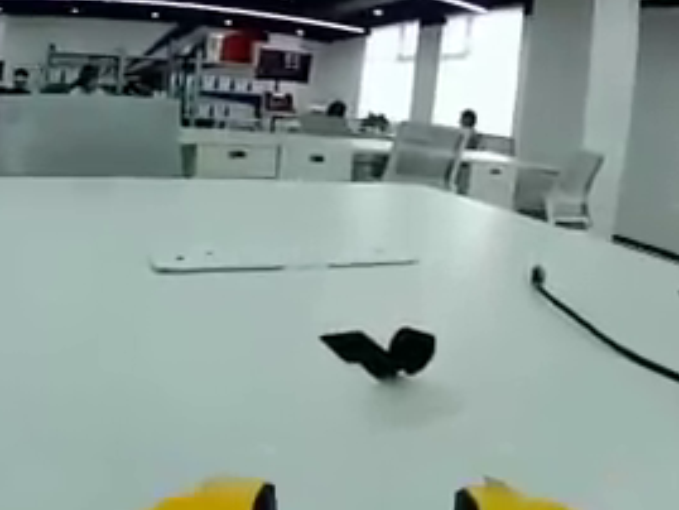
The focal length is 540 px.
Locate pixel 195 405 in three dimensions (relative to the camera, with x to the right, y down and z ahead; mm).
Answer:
(-78, 82, 274)

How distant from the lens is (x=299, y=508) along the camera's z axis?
20.6cm

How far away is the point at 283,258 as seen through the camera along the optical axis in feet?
1.82

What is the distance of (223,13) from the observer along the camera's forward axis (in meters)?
5.67

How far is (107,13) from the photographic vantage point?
5.48 meters

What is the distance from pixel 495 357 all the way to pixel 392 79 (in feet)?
20.04

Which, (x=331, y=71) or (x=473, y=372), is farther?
(x=331, y=71)

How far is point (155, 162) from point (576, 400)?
104.6 centimetres

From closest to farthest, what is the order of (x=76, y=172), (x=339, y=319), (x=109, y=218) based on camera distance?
(x=339, y=319)
(x=109, y=218)
(x=76, y=172)

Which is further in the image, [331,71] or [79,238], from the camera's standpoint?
[331,71]

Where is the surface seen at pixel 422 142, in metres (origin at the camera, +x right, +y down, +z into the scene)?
(0.447, -0.600, 2.780)

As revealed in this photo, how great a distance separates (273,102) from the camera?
5.51 m

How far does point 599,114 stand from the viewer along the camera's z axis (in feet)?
13.05

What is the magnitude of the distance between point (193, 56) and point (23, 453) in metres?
5.86

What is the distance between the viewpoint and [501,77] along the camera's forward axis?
5.71 m

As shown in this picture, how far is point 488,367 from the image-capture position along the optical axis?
35.6 centimetres

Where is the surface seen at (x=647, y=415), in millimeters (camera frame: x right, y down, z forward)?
(197, 106, 290)

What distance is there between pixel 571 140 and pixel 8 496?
4486 mm

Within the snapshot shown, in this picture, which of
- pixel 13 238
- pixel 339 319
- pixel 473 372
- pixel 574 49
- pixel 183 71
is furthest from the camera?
pixel 183 71

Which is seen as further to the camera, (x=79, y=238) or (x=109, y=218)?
(x=109, y=218)

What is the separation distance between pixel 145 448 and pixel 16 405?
81 millimetres

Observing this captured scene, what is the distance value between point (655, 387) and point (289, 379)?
25.9 centimetres

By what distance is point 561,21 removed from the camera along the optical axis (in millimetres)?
3993
